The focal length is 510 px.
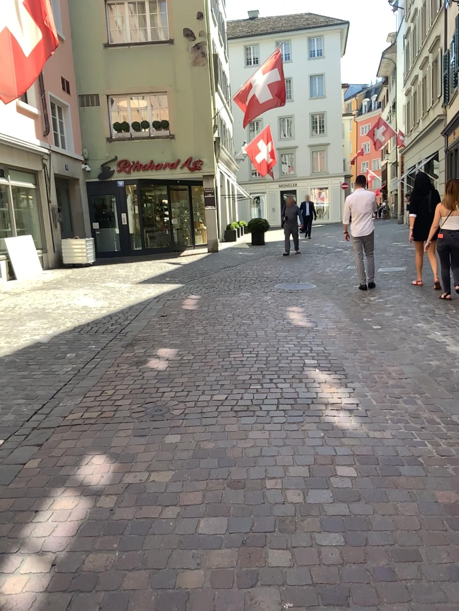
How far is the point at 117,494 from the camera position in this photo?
2486 millimetres

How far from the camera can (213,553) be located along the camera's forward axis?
2.00 meters

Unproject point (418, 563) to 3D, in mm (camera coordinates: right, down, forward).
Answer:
(704, 974, 1918)

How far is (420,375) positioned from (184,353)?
6.93 ft

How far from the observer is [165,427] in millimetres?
3234

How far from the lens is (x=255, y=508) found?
7.53 feet

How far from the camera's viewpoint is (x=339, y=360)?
443 centimetres

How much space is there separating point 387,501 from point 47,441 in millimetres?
2020

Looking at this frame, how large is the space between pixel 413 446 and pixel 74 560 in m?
1.83

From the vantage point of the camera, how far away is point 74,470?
2760mm

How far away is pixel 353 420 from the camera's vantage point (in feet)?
10.5

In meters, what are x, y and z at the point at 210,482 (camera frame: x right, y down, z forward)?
(-0.10, 0.89, 2.54)

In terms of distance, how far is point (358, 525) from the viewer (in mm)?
2146

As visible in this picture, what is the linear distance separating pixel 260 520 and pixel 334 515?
32cm

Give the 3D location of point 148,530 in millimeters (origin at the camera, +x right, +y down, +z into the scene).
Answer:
(-350, 965, 2182)

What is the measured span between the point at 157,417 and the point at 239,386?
741 mm

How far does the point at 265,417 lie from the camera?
3287mm
